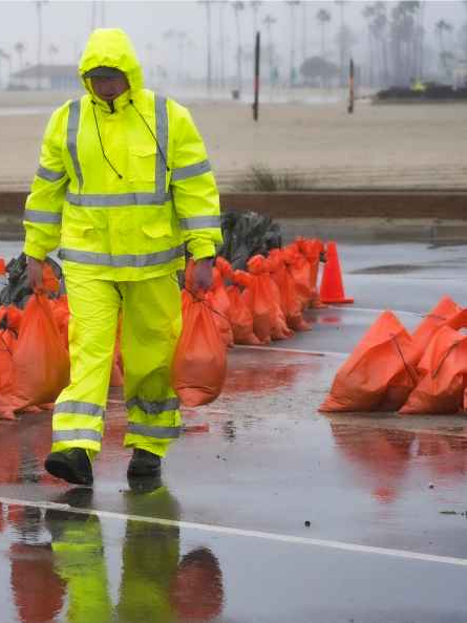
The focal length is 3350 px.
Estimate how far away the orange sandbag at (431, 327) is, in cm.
1815.6
